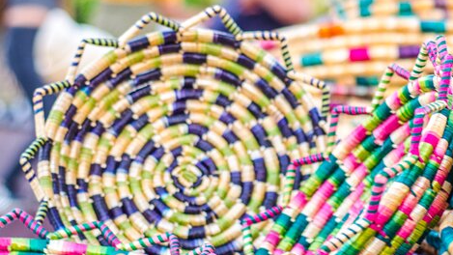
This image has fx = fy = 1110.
Input: Please tell me the depth of the coiled straw basket seen at (175,133) as seen from the camera. (in millimetres) Format: JSON
Output: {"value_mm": 907}
